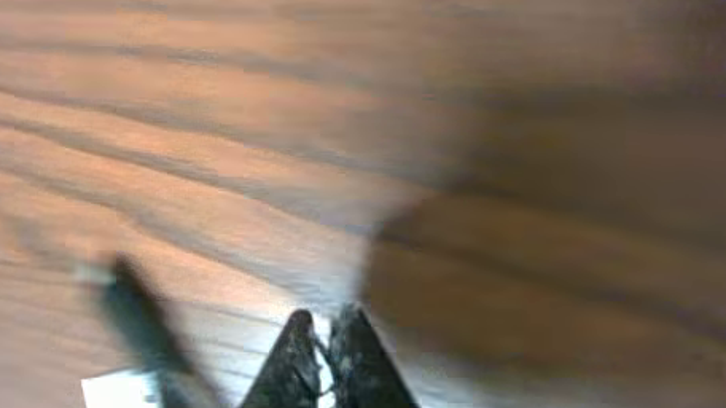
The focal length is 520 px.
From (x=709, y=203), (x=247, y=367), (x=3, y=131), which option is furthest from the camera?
(x=3, y=131)

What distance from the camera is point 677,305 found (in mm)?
102

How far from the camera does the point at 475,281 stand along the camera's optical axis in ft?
0.37

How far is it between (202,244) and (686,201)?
0.10m

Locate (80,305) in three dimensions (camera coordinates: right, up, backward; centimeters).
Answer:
(-8.0, -2.9, -14.0)

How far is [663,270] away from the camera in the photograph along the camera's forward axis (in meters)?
0.10

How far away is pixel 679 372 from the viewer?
10.3cm

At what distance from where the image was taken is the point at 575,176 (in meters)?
0.11

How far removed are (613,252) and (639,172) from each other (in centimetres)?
1.6

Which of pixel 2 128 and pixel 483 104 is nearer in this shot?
pixel 483 104

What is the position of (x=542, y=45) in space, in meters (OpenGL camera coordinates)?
(0.036, 0.032, -0.107)

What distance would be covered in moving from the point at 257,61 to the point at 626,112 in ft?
0.27

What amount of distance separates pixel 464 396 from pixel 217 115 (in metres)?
0.09

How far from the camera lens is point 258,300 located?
12.5 centimetres

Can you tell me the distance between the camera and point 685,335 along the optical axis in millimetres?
102

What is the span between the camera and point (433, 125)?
11.4cm

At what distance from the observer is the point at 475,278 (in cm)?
11.2

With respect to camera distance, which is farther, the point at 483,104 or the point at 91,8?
the point at 91,8

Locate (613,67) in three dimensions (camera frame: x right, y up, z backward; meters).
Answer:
(0.049, 0.027, -0.104)

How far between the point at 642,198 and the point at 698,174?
0.01 metres

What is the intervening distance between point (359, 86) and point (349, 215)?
30 mm

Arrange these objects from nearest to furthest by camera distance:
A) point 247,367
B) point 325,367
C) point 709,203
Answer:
point 325,367 < point 709,203 < point 247,367

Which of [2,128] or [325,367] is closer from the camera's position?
[325,367]
